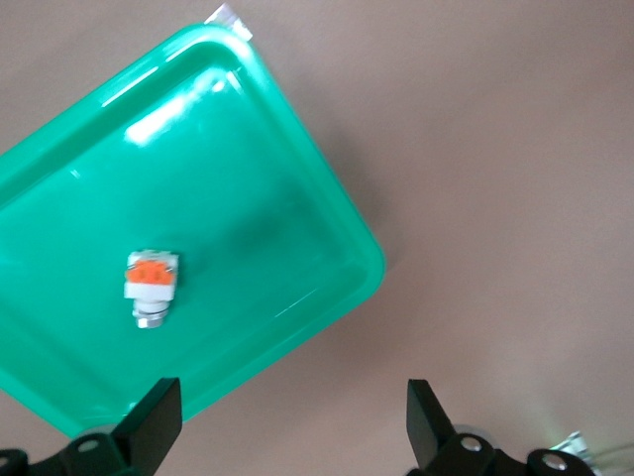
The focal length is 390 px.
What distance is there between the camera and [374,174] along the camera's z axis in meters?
0.352

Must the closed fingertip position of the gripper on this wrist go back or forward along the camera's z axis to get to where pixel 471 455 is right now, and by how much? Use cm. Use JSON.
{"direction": "back", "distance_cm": 6.5}

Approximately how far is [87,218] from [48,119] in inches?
3.15

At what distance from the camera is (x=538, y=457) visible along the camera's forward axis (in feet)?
0.321

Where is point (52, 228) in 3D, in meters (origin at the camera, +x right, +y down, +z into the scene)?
(-0.221, -0.011, 0.314)

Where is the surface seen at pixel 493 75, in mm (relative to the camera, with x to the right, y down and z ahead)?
(157, -150, 344)

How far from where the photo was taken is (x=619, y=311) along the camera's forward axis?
1.521 feet

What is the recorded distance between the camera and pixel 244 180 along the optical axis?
33.1cm

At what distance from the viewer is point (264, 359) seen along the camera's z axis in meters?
0.358

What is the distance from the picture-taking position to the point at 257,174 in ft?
1.087

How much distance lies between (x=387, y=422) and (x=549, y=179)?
1.058ft

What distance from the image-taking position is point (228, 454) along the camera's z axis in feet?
1.386

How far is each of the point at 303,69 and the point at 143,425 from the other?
0.281 meters

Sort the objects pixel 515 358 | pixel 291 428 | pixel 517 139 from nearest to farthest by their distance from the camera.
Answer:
pixel 517 139
pixel 291 428
pixel 515 358

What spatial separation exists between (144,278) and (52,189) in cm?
10.2

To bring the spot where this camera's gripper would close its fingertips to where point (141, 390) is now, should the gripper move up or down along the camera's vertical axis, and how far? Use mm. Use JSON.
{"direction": "down", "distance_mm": 84}

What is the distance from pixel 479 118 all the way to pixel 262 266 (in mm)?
244

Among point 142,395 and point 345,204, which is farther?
point 142,395

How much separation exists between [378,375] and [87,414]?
294 millimetres

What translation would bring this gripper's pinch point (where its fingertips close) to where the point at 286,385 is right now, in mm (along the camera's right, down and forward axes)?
(-25, 90, 243)

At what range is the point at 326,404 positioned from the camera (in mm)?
425

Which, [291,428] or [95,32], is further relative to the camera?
[291,428]

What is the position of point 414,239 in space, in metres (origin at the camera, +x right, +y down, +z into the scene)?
(0.094, -0.003, 0.381)

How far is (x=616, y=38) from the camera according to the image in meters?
0.354

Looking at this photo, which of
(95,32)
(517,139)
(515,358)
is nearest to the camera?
(95,32)

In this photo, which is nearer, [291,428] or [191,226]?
[191,226]

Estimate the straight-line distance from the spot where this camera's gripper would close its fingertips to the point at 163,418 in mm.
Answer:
54
